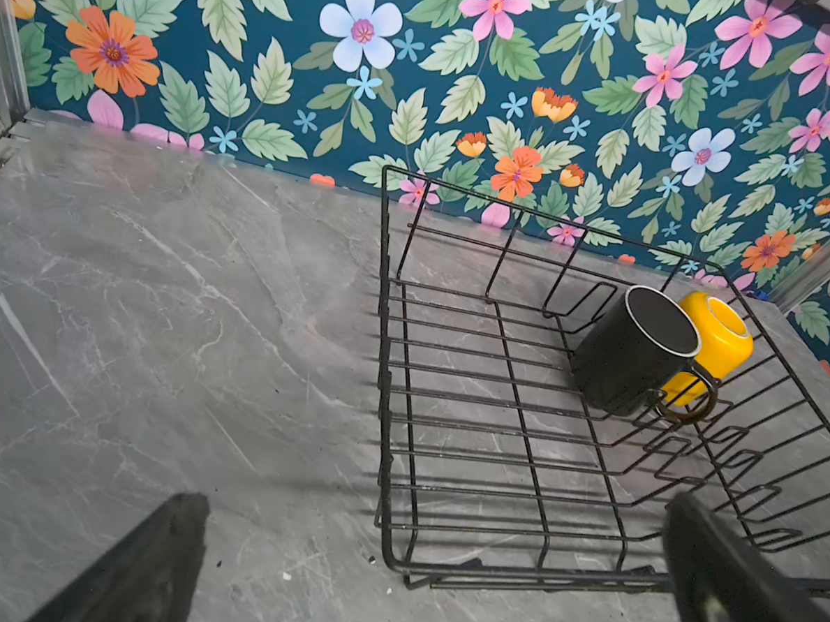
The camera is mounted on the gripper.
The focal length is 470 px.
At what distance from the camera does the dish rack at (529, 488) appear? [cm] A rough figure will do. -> 41
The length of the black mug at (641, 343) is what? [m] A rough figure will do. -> 0.12
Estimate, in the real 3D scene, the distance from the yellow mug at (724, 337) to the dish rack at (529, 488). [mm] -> 240
